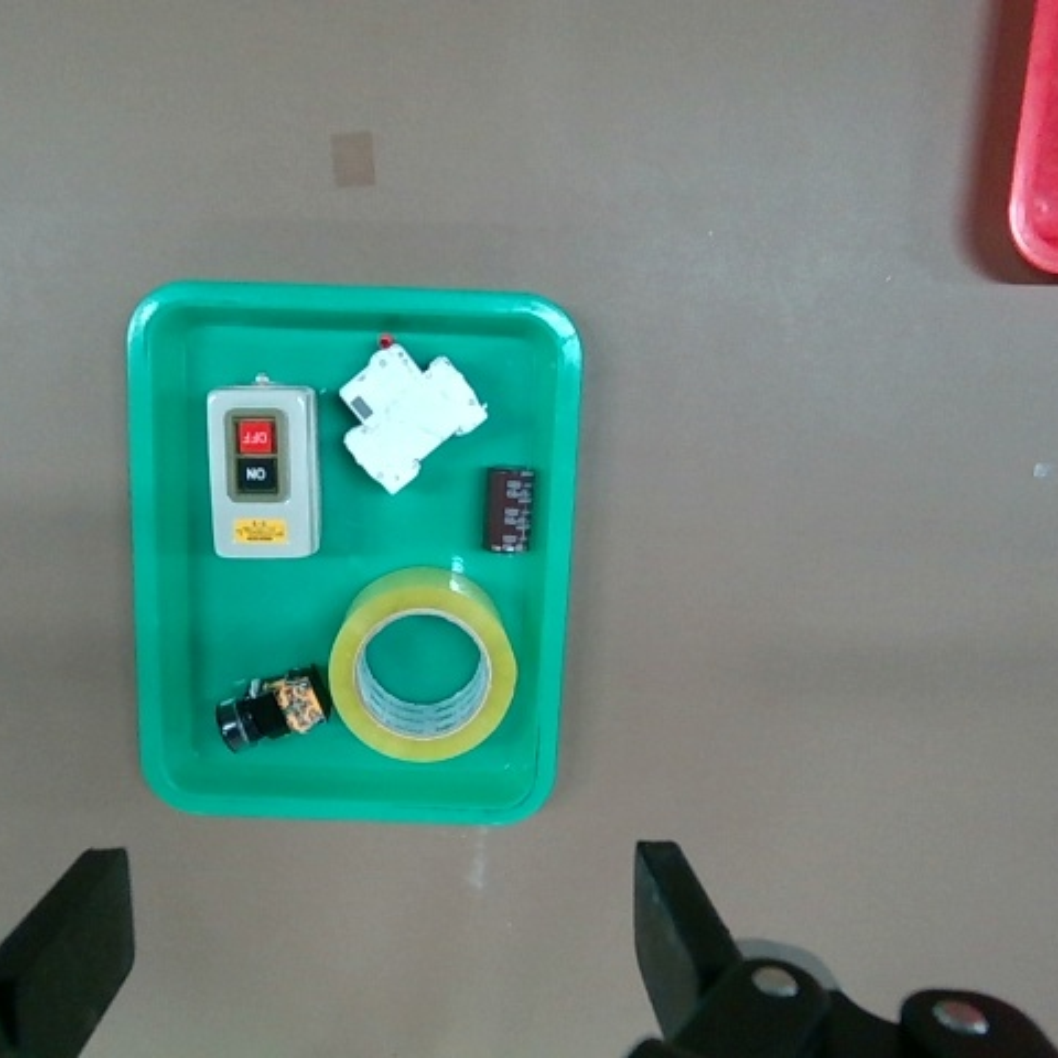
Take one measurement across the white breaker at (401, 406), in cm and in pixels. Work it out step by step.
True size ≈ 7.7 cm
Endpoints: (348, 450), (452, 365)
Apparent size = √((452 - 348)² + (450 - 365)²) = 134 px
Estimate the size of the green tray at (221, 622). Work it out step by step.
True size ≈ 32.8 cm
Endpoints: (338, 816), (357, 287)
Apparent size = √((357 - 338)² + (816 - 287)²) = 529 px
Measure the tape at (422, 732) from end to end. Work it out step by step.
True size ≈ 11.7 cm
Endpoints: (389, 574), (450, 758)
Apparent size = √((450 - 389)² + (758 - 574)²) = 194 px
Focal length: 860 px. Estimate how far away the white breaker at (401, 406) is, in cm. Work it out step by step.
Depth = focal length · true size / apparent size = 860 · 7.7 / 134 = 49.4 cm
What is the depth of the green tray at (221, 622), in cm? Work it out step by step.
Depth = focal length · true size / apparent size = 860 · 32.8 / 529 = 53.3 cm
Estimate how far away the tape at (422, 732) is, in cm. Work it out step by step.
Depth = focal length · true size / apparent size = 860 · 11.7 / 194 = 51.9 cm
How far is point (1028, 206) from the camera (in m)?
0.47
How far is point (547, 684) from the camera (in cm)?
53.0
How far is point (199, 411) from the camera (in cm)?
51.9
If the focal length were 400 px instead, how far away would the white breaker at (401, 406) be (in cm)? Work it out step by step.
Depth = focal length · true size / apparent size = 400 · 7.7 / 134 = 23.0 cm
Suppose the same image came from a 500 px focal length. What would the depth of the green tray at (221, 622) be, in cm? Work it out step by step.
Depth = focal length · true size / apparent size = 500 · 32.8 / 529 = 31.0 cm
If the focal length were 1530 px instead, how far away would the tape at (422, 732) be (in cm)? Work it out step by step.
Depth = focal length · true size / apparent size = 1530 · 11.7 / 194 = 92.3 cm
